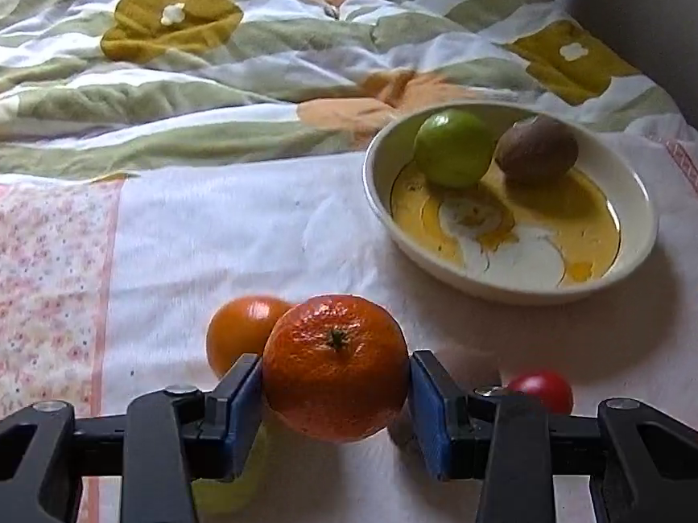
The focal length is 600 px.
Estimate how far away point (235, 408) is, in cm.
11.4
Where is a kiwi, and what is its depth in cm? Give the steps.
Pixel: (537, 150)
Edges: (528, 117), (542, 182)
Size in pixels = sqrt((542 - 528)**2 + (182 - 117)**2) = 66 px
Real size ~ 4.8 cm
Depth = focal length * real size / size in pixels = 600 * 4.8 / 66 = 43.6 cm
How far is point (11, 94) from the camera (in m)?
0.850
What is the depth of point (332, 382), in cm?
13.3
